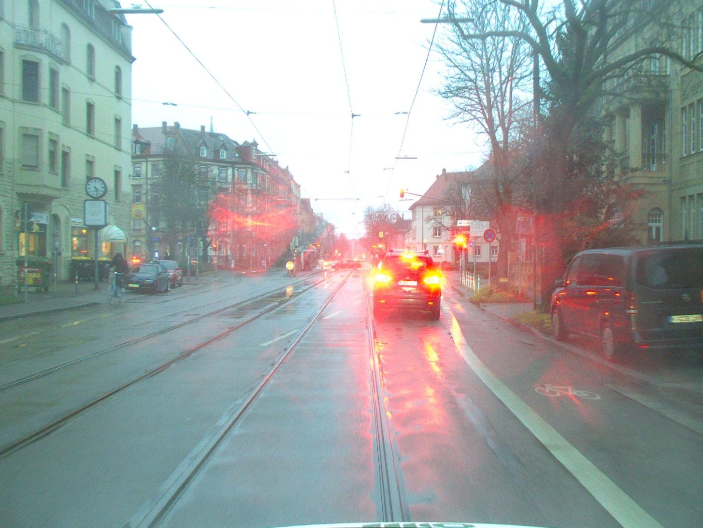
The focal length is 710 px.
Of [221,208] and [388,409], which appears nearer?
[388,409]

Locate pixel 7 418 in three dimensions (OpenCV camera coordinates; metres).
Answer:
(-3.32, 1.42, 7.01)

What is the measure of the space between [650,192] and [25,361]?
3054cm

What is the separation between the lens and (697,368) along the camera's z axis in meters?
10.8

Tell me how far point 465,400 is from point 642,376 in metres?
3.84

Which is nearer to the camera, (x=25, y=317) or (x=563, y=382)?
(x=563, y=382)

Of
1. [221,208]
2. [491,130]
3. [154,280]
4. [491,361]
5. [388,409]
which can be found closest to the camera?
[388,409]

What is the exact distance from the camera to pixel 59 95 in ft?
123

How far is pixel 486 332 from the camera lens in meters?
16.0

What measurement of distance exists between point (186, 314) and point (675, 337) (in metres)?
13.6

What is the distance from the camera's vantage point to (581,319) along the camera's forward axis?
1117 centimetres

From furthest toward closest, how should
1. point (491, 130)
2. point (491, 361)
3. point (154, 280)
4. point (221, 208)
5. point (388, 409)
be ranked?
1. point (221, 208)
2. point (154, 280)
3. point (491, 130)
4. point (491, 361)
5. point (388, 409)

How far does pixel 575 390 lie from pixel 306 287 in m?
52.7

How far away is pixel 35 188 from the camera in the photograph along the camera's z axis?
35515 millimetres

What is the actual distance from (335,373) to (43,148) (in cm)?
3086

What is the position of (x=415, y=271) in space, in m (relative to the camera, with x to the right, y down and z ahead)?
(1.70, 0.18, 18.76)

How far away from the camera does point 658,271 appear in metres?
11.0

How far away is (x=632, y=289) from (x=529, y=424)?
5.06 metres

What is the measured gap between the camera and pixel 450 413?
7.19 meters

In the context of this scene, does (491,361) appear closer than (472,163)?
Yes

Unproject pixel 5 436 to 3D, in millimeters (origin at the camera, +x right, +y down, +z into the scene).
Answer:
(-3005, 1428, 6321)

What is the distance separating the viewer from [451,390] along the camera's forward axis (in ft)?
27.9

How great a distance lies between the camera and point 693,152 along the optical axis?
32087 mm
